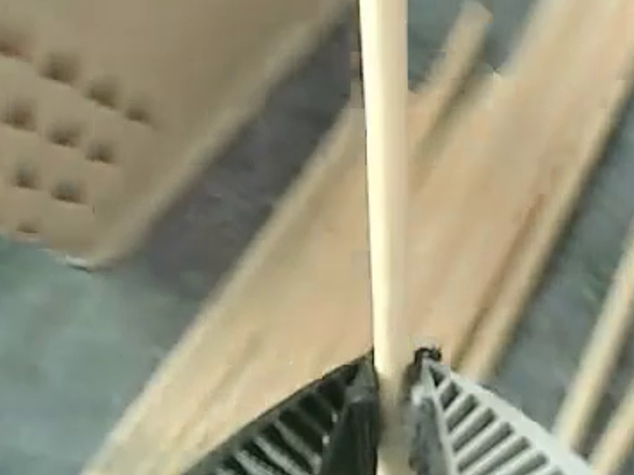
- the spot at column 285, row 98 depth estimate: 24.8 centimetres
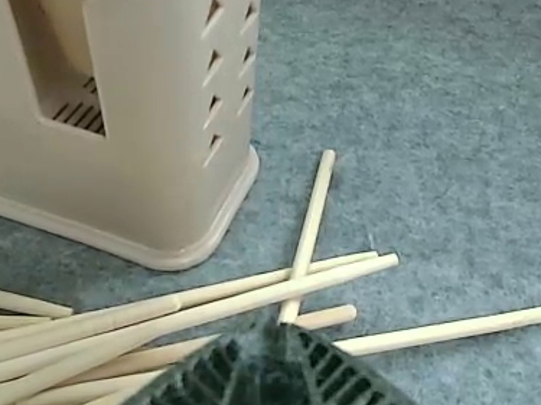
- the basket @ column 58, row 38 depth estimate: 17.9 centimetres
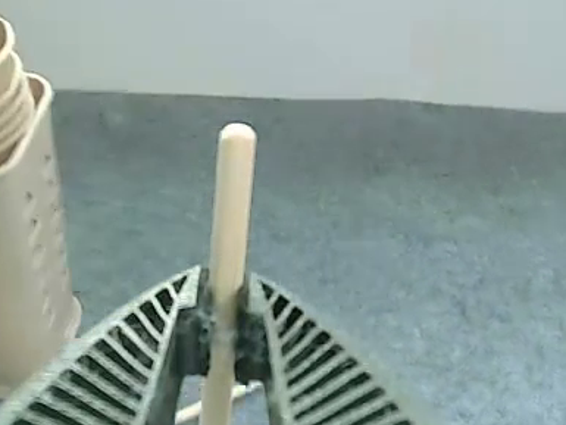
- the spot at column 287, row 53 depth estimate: 55.5 centimetres
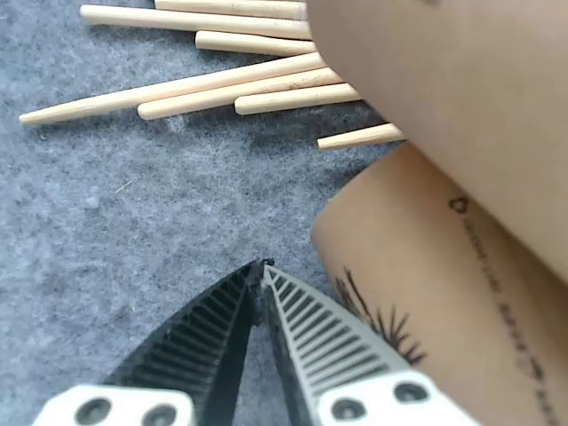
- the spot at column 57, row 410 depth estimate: 7.1 centimetres
